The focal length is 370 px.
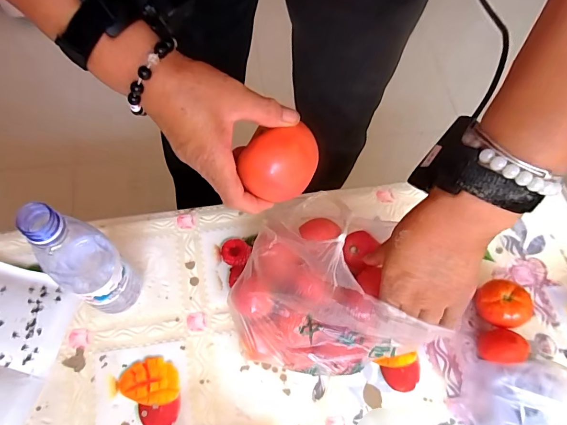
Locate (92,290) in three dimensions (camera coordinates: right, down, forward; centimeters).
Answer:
(-19.5, 8.0, 34.5)

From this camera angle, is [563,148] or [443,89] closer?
[563,148]

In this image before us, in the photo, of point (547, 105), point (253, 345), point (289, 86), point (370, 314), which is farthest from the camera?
point (289, 86)

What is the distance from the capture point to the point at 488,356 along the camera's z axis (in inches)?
17.92

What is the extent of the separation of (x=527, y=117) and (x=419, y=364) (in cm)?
31.8

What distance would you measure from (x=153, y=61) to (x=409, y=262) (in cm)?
26.2

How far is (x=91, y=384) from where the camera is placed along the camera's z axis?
1.303 ft

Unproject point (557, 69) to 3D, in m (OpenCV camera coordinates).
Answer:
(0.162, -0.084, 0.254)

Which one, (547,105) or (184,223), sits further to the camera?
(184,223)

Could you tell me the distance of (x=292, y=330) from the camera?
1.271 ft

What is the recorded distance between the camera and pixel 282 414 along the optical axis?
0.413 metres

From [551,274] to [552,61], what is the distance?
0.407 m

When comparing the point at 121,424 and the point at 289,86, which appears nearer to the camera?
the point at 121,424

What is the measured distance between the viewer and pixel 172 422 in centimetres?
39.2

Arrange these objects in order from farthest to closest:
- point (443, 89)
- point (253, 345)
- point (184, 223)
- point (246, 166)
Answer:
point (443, 89)
point (184, 223)
point (253, 345)
point (246, 166)

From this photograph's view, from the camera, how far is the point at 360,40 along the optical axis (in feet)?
1.633

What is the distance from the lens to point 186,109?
28.1 cm

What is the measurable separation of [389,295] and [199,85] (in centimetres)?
25.0

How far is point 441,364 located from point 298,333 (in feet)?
0.678

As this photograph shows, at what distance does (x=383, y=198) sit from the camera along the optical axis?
0.575 m

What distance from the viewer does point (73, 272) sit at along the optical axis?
1.069 feet

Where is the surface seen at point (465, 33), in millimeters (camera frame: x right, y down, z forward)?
(626, -617, 1460)

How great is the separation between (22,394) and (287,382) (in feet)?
1.046
